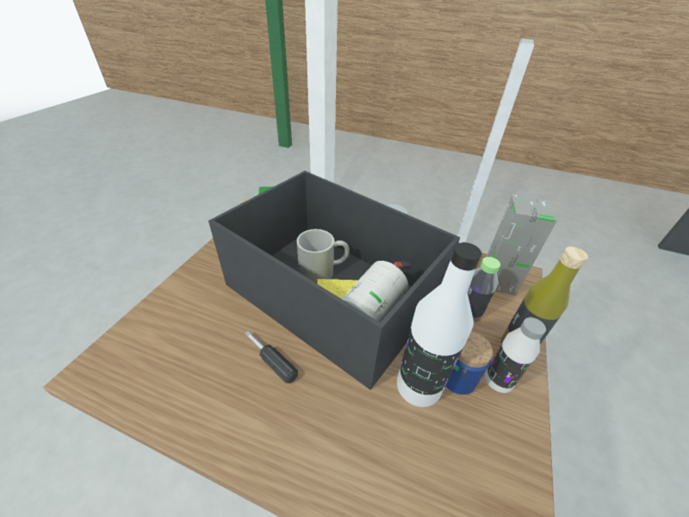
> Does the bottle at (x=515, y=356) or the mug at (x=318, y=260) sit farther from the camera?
The mug.
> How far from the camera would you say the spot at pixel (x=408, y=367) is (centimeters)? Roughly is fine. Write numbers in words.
Fifty-one centimetres.
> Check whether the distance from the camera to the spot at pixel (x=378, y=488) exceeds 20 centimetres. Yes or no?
Yes.
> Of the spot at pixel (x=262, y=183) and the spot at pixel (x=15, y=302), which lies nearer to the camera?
The spot at pixel (x=15, y=302).
